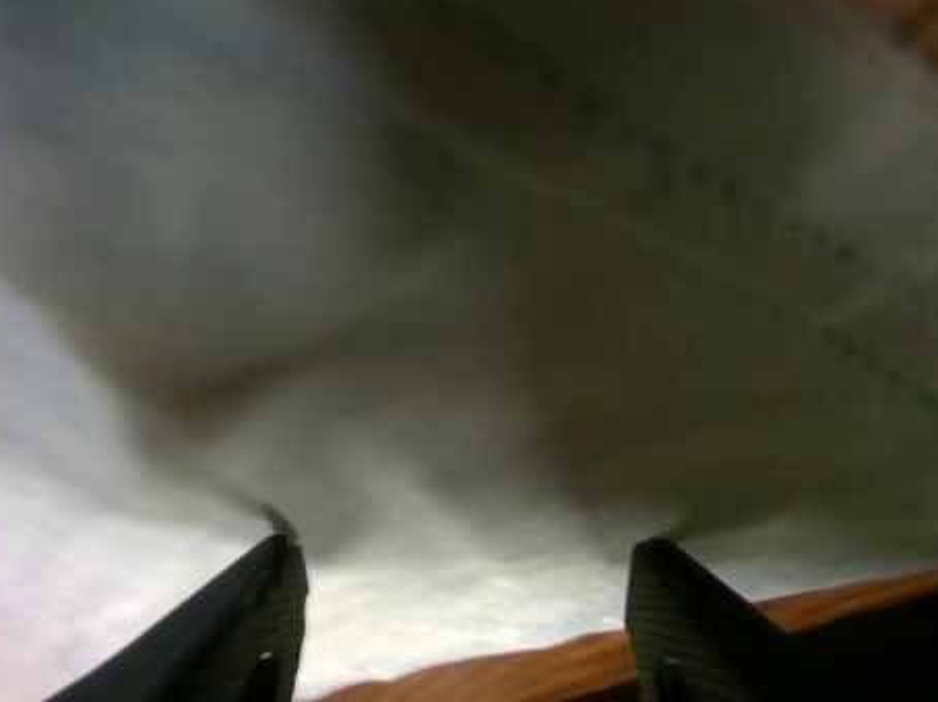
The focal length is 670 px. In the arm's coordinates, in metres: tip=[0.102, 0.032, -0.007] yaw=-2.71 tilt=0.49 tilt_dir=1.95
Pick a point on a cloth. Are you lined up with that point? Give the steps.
Cloth: pixel (519, 261)
Where the gripper would land: (465, 530)
Offset right in the picture ≈ 0.005 m
Offset up in the picture ≈ 0.052 m
Picture right, in the arm's axes = (cos(yaw), sin(yaw)) = (cos(-2.71), sin(-2.71)) = (-0.908, -0.418)
Picture up, in the arm's axes = (-sin(yaw), cos(yaw)) = (0.418, -0.908)
Move = offset right × picture right + offset up × picture up = 0.005 × (-0.908, -0.418) + 0.052 × (0.418, -0.908) = (0.017, -0.049) m
New position = tip + move = (0.102, 0.032) + (0.017, -0.049) = (0.119, -0.017) m
Length of the move = √(0.017² + (-0.049)²) = 0.052 m
Lined up (within 0.02 m)? 0.052 ≥ 0.02, so no
